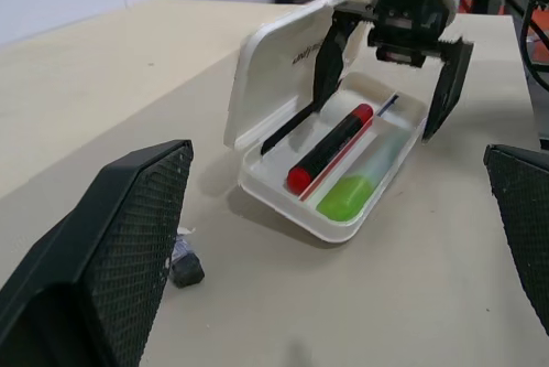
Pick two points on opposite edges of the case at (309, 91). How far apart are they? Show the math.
Physical span ~ 13.2 cm
Endpoints: (278, 20), (365, 219)
Span in the image = sqrt((365 - 278)**2 + (219 - 20)**2) = 217 px
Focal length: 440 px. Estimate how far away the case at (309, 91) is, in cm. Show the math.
Distance = focal length * physical span / span in the image = 440 * 13.2 / 217 = 26.8 cm
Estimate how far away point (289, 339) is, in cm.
20.5
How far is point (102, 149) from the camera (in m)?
0.374
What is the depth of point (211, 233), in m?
0.267
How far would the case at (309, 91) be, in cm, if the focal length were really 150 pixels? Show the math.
Distance = focal length * physical span / span in the image = 150 * 13.2 / 217 = 9.1 cm
